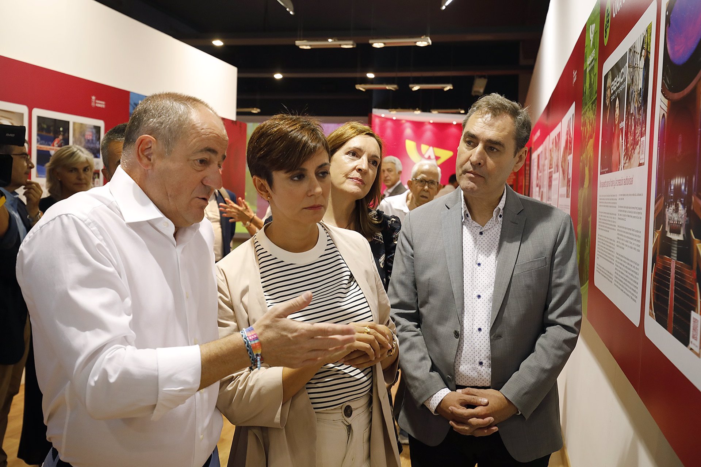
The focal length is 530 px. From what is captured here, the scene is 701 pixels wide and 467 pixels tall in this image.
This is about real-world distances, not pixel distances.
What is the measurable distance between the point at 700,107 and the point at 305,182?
105 centimetres

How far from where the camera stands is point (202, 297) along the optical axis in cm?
148

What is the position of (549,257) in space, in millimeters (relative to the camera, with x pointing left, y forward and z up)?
(-711, 1877, -87)

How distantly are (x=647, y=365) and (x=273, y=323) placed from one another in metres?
1.12

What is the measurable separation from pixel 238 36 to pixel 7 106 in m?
7.14

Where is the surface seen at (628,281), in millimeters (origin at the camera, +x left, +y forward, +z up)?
(-935, 1769, -160)

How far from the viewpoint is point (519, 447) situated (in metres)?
1.83

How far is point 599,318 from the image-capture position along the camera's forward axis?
7.66 feet

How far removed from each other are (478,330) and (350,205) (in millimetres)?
861

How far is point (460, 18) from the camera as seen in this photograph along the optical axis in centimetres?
1025

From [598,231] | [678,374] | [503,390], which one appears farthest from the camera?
[598,231]

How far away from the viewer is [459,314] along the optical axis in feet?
6.23

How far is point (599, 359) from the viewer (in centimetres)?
253

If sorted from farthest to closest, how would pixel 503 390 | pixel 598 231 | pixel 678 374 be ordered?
pixel 598 231, pixel 503 390, pixel 678 374

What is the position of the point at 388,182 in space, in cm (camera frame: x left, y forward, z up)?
(-50, 700, 67)

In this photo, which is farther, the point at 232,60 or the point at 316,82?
the point at 316,82

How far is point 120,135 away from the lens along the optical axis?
274cm

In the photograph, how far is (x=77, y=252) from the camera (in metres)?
1.14

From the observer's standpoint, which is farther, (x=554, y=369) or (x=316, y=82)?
(x=316, y=82)

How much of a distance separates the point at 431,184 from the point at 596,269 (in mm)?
2440

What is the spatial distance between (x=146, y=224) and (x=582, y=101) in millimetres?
2587

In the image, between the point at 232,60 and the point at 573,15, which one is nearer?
the point at 573,15

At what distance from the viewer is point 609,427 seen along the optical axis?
2244 millimetres
